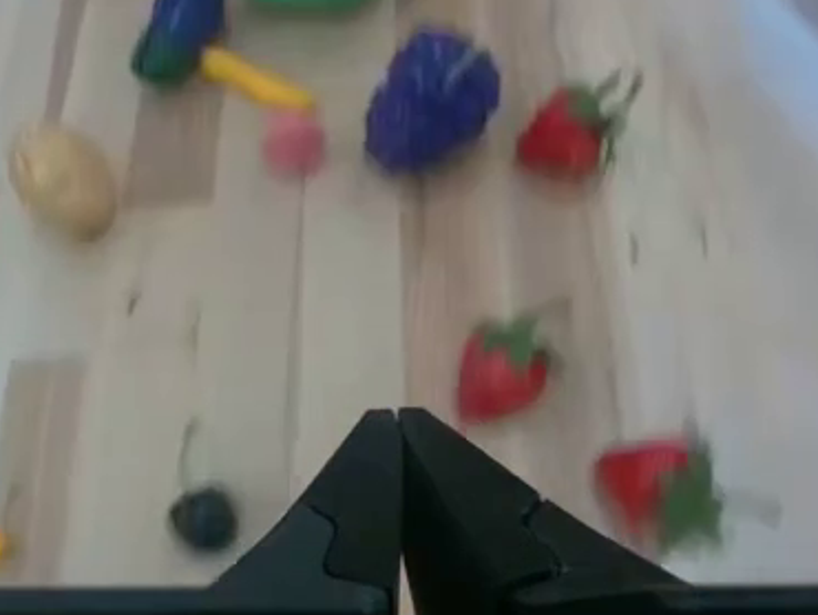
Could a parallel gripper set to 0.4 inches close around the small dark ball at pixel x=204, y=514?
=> No.
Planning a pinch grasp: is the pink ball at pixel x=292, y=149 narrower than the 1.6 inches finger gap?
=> Yes.
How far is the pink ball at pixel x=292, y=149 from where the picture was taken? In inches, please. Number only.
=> 12.7
